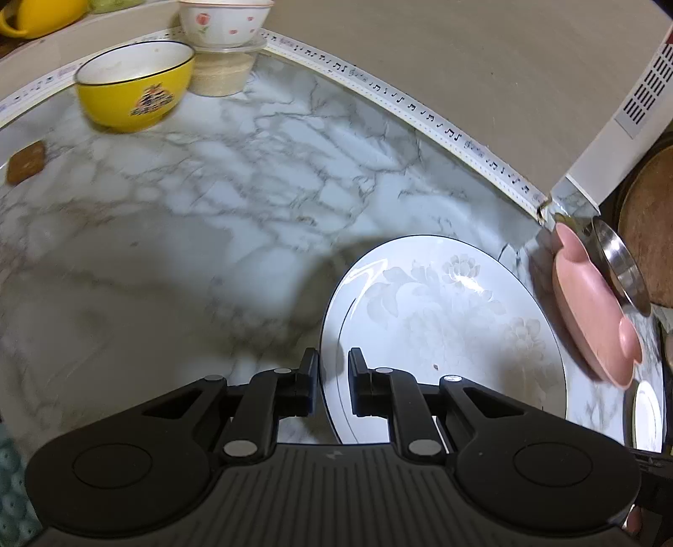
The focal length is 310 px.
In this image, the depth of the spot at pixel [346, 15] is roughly 26.0 centimetres.
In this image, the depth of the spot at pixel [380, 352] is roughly 18.6 centimetres.
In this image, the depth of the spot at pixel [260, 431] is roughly 6.6 centimetres.
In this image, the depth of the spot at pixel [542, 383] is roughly 18.4 centimetres.
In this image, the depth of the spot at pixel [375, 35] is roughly 26.3 centimetres.
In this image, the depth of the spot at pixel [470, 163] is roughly 28.7 centimetres.
